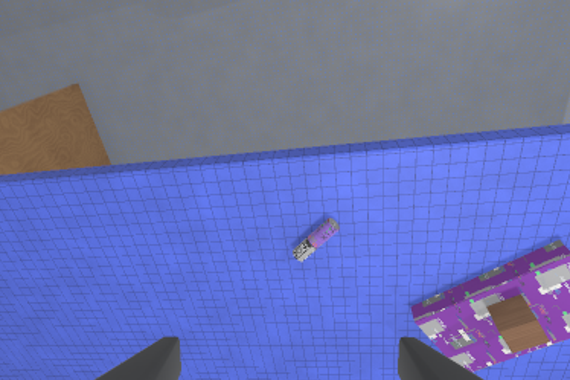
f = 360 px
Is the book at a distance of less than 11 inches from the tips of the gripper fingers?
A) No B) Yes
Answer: A
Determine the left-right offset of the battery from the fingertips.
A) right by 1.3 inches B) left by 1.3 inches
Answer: A
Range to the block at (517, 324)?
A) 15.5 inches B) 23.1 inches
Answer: A
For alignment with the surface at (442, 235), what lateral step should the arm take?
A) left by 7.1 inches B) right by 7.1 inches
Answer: B
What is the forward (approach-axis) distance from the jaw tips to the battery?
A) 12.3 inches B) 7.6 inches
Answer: A
